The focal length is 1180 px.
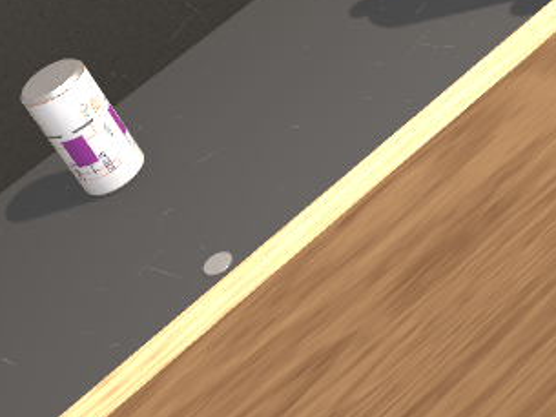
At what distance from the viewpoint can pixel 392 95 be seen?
105.1 cm

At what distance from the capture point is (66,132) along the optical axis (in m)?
1.094

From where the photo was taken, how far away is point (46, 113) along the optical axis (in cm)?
108.3

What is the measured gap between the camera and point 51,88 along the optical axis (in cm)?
107.9

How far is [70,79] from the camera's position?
1.078 metres

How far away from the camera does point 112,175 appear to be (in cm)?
112.6

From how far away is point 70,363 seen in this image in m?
0.966

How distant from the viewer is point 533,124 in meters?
0.527

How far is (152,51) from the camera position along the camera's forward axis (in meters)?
1.578

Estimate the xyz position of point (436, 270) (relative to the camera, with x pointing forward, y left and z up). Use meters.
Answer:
(0.524, -0.071, -0.028)
